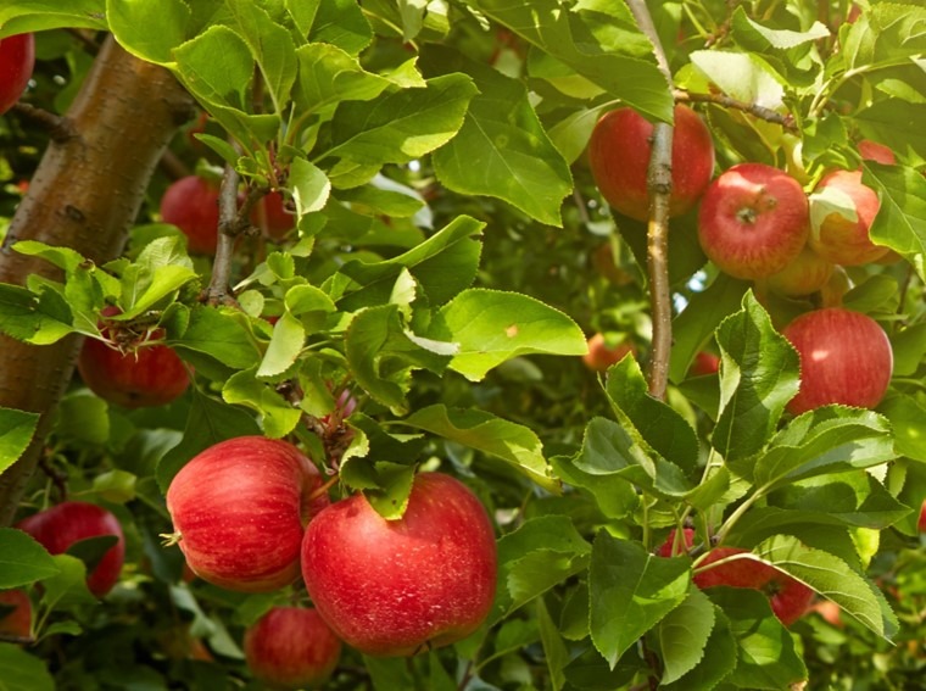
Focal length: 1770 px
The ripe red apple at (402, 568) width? Approx. 82 millimeters
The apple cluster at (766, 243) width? Approx. 194 millimeters
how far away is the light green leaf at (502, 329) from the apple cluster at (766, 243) Approx. 233 millimeters
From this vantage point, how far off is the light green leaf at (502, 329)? Approx. 738 millimeters
